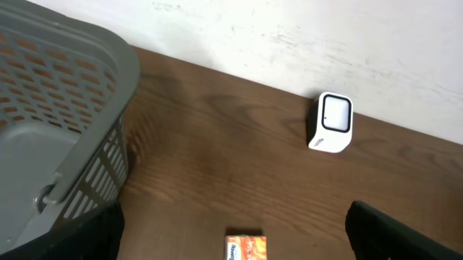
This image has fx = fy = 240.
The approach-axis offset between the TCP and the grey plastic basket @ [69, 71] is 0.27 meters.
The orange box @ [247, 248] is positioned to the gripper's right.
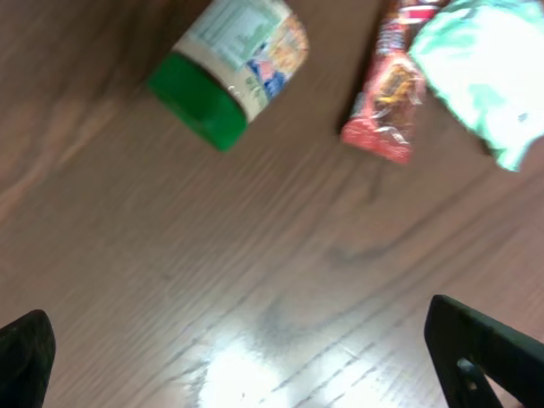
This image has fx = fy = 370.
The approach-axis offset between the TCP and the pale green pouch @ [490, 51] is 0.19 meters.
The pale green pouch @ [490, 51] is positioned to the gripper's right.
